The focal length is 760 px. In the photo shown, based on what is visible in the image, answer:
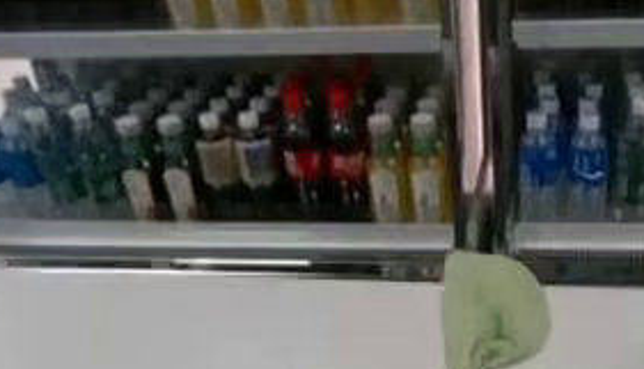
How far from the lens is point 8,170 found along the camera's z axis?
1.48 m

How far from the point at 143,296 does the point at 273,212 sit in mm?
932

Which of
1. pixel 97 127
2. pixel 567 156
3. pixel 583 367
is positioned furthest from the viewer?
pixel 97 127

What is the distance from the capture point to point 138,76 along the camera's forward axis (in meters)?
1.59

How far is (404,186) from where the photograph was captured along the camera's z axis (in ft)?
4.21

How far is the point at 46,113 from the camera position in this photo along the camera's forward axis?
4.748 ft

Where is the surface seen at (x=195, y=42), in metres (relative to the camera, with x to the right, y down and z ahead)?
(-0.181, -0.212, 1.262)

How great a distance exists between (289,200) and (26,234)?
0.45 metres

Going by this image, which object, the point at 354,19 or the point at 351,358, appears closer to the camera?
the point at 351,358

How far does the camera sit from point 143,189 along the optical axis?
1.42 m

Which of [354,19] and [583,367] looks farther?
[354,19]

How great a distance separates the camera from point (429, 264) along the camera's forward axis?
1226 mm

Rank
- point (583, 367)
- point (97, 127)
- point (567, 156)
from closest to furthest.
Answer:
1. point (583, 367)
2. point (567, 156)
3. point (97, 127)

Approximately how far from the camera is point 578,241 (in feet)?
3.71

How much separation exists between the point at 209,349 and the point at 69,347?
7.3cm

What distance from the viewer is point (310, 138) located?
1.30 m

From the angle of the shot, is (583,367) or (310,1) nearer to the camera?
(583,367)

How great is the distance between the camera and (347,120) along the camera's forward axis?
127.9 centimetres

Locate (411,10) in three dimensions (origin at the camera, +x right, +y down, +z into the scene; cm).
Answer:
(13.8, -25.8, 117.3)

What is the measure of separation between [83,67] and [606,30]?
101.8cm

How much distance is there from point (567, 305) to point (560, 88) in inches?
40.13

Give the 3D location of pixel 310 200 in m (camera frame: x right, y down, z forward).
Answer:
(-0.014, 0.029, 1.343)

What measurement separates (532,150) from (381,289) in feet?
2.75
